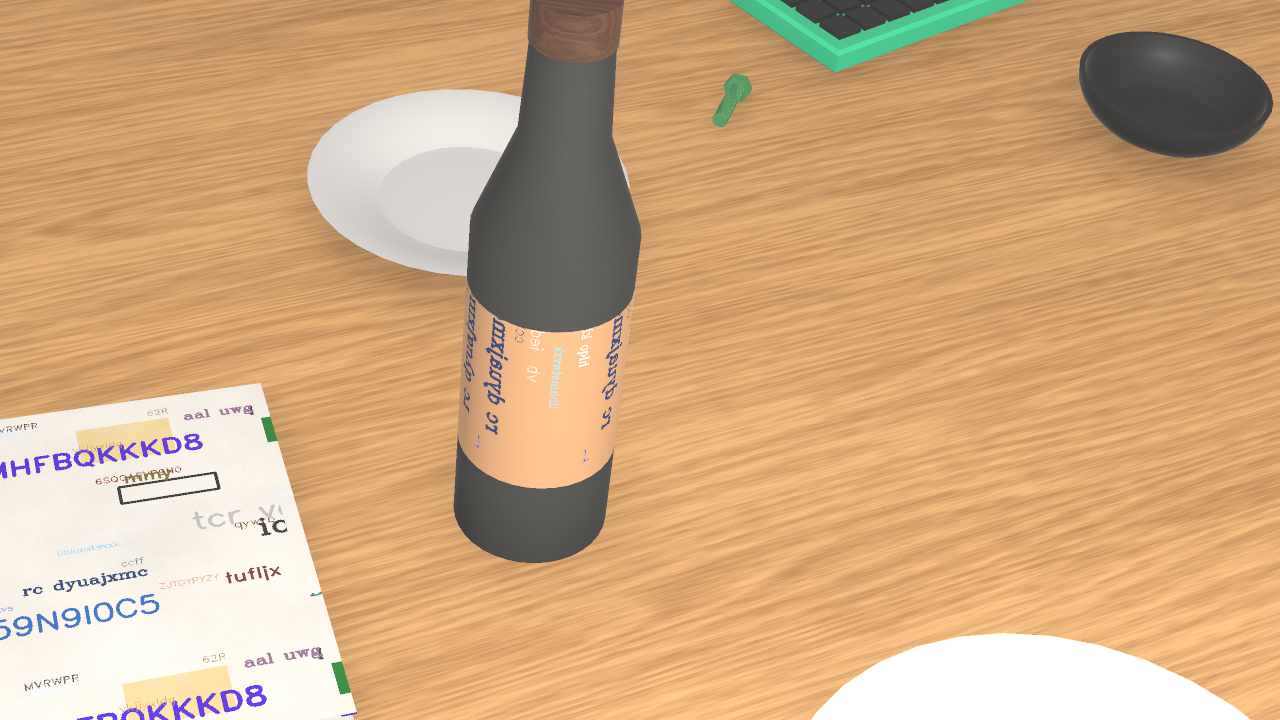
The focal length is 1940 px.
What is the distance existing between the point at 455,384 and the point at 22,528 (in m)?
0.188

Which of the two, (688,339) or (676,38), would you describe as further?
(676,38)

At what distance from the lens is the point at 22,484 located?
735mm

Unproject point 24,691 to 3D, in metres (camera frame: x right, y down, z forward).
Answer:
(-0.209, 0.113, 0.661)

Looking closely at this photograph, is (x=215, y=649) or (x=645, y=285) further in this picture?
(x=645, y=285)

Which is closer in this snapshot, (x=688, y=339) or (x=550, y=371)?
(x=550, y=371)

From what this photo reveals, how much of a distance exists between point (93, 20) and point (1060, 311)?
0.512m

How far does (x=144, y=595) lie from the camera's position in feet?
2.294

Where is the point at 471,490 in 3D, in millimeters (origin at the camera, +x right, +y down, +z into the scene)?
(-64, 49, 734)

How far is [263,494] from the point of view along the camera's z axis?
0.744 metres

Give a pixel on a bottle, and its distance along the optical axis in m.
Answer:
[548, 301], 0.661 m

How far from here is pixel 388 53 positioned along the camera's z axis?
3.312 ft

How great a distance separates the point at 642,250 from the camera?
0.903 m

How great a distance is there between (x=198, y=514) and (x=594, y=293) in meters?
0.184

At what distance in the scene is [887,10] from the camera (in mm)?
1063

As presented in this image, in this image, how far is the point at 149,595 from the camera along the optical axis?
0.699 metres

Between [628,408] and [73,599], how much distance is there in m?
0.242

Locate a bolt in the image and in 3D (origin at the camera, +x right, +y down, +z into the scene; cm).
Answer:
[731, 98], at (4.7, -13.3, 99.2)

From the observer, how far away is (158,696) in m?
0.665
